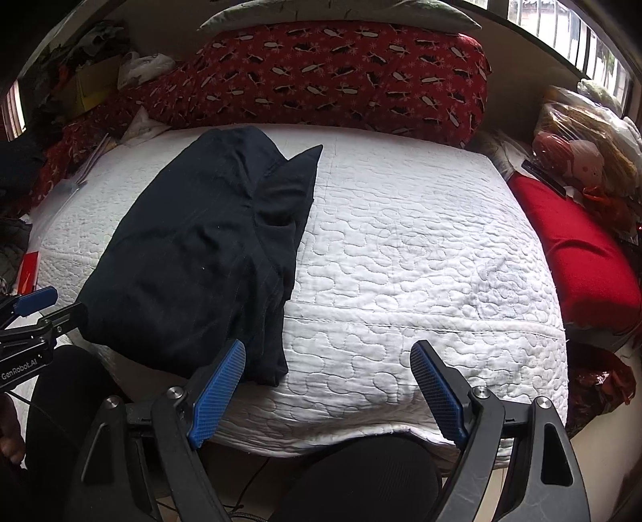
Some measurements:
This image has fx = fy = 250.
Input: distance camera point <141, 286>
Report lengths in cm. Digits only.
Output: 13.8
Input: i need the depth for point <280, 317>
Report lengths in cm. Digits only.
Output: 19.4
Input: Find the distance between point <282, 140> and the camera. Report lengths in cm. Digits only.
Output: 43.8
